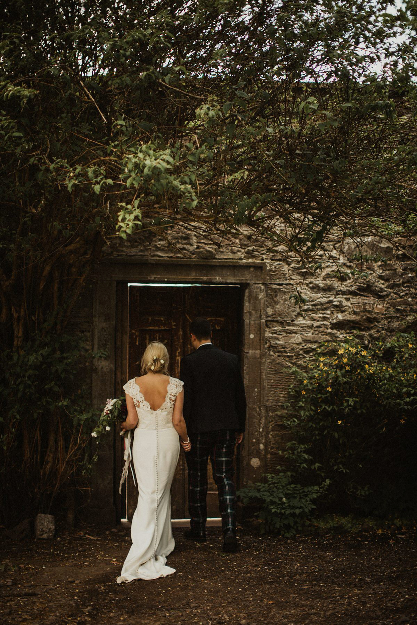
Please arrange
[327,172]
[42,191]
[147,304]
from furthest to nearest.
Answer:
[147,304] > [42,191] > [327,172]

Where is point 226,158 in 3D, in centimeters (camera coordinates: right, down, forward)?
(12, -104, 411)

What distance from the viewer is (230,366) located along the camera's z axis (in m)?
5.00

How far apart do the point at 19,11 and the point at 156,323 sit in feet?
9.67

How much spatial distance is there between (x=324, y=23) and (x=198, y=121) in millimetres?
1147

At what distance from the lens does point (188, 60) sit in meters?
4.33

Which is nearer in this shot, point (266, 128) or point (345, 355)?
point (266, 128)

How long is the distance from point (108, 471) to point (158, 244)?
218 cm

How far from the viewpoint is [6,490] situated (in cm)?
516

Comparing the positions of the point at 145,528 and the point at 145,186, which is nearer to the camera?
the point at 145,186

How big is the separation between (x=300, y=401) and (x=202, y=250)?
1.71 metres

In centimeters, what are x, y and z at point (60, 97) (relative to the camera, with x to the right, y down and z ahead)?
(-106, -154, 437)

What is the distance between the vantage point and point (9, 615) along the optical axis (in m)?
3.48

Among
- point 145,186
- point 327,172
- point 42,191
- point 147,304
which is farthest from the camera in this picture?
point 147,304

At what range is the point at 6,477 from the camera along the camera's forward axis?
5.16 m

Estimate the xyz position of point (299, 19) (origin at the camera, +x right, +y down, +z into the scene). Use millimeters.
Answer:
(570, -1838, 3818)

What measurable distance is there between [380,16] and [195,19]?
1.25 meters

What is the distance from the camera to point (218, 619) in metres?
3.51

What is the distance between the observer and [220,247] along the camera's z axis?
5.50 metres

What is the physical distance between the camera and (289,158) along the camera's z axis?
4152mm

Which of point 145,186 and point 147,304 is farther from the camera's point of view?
point 147,304

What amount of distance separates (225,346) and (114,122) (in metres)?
2.89

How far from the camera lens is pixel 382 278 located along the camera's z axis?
6.21 meters
